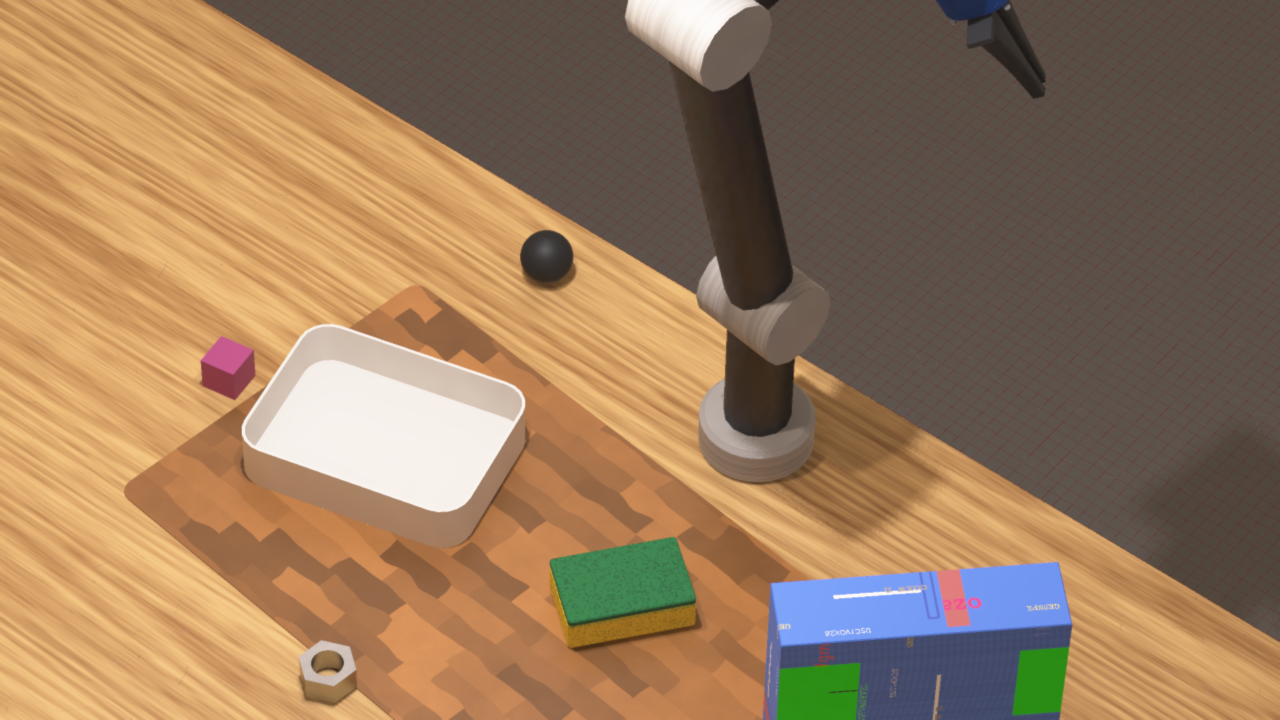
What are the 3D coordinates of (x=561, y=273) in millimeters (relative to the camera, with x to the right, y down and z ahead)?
(-62, -69, 3626)

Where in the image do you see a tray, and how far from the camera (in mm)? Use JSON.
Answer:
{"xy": [384, 435], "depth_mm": 3529}

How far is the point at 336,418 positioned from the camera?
3540 millimetres

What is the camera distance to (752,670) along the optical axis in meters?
3.383

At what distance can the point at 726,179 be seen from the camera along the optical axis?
127.64 inches

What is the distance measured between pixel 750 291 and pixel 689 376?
23.2 centimetres

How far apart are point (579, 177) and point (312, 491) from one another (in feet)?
4.254

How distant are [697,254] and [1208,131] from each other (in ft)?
1.869

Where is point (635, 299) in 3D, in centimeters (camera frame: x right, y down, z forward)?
(-0.4, -4.8, 363.6)

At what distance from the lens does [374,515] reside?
136.27 inches

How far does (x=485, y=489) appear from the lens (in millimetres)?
3467

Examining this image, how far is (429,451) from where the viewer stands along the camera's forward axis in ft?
11.546

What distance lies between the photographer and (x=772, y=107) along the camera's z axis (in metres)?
4.797

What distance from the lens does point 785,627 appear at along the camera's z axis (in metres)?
3.046

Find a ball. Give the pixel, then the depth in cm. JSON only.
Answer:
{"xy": [546, 256], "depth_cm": 361.6}

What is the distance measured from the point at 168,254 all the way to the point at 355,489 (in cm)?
32.5

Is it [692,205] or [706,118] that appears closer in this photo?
[706,118]

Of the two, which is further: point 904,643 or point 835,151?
point 835,151

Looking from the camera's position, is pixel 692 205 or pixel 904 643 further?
pixel 692 205
